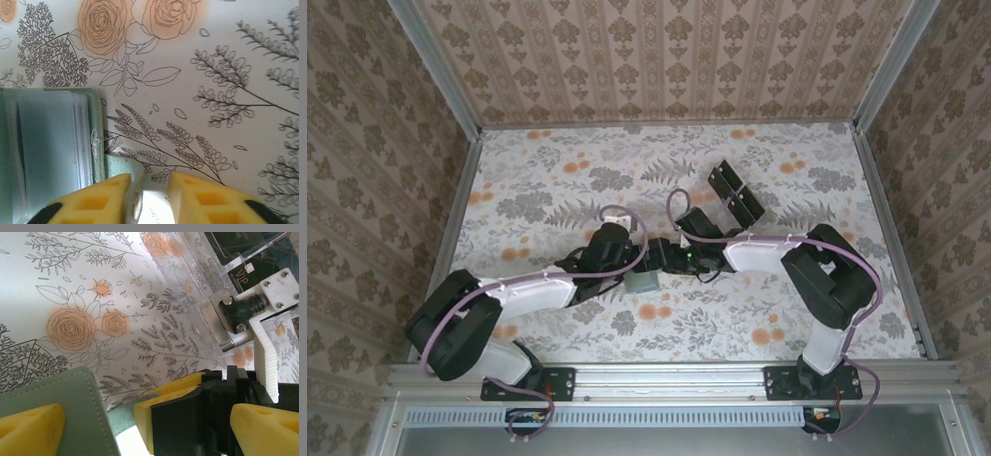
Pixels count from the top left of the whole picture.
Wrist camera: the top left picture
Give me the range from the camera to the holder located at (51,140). Approx. 4.1 inches
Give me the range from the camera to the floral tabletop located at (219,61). Approx. 3.0 inches
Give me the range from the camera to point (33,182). Approx. 4.4 inches
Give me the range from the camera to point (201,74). Approx. 3.1 inches
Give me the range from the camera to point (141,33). Approx. 3.6 inches
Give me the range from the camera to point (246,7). Approx. 2.7 inches
